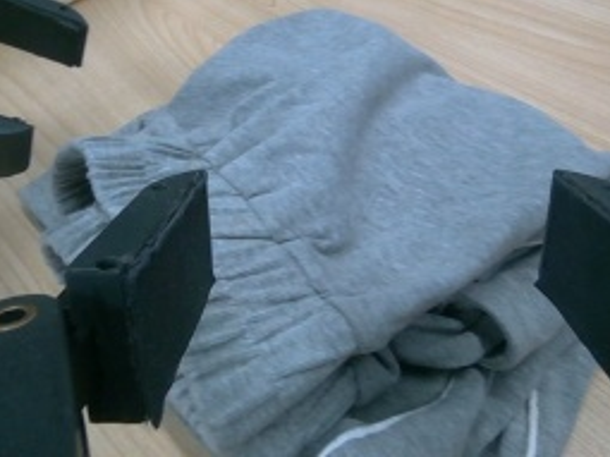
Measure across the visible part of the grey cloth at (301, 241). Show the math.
Actual size ≈ 19.4 cm
Endpoints: (94, 136), (584, 386)
Apparent size = sqrt((584 - 94)^2 + (386 - 136)^2) = 550 px
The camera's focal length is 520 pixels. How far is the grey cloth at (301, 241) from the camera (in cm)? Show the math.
Distance from the camera = focal length * actual size / apparent size = 520 * 19.4 / 550 = 18.3 cm
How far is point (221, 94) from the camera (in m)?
0.24
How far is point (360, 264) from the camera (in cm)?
16.3
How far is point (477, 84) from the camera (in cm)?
28.2
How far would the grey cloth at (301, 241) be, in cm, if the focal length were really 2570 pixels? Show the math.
Distance from the camera = focal length * actual size / apparent size = 2570 * 19.4 / 550 = 90.7 cm
